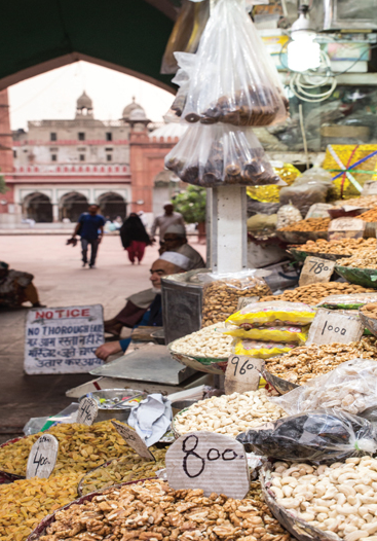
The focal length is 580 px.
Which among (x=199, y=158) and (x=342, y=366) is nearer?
(x=342, y=366)

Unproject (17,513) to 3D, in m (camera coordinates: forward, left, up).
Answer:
(1.46, 0.43, -0.62)

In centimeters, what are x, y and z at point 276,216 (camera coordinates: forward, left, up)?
(415, -63, 38)

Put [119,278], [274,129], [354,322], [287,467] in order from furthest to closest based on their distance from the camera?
1. [119,278]
2. [274,129]
3. [354,322]
4. [287,467]

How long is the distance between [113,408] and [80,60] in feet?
23.4

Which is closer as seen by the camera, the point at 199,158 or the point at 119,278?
the point at 199,158

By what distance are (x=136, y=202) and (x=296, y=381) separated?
3254 cm

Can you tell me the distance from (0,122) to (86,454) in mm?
40016

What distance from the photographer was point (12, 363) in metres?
4.76

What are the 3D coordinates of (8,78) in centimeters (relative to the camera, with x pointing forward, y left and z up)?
(845, 261, 279)

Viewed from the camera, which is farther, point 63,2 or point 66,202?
point 66,202

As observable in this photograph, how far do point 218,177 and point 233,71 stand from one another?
497 millimetres

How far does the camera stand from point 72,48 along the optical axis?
26.0 feet

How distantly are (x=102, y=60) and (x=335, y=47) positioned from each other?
405 cm

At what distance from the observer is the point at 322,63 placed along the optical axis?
186 inches

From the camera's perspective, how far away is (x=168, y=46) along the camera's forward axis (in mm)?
4293

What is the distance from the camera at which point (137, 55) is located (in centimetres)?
766

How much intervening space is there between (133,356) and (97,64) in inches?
238

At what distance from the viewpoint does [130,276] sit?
10.4 m

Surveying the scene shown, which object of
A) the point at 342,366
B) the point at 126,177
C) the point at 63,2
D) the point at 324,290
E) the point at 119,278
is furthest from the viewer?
the point at 126,177

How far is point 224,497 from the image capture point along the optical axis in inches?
47.1

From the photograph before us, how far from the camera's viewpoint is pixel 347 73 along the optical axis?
4939mm

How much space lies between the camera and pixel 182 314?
10.4 ft
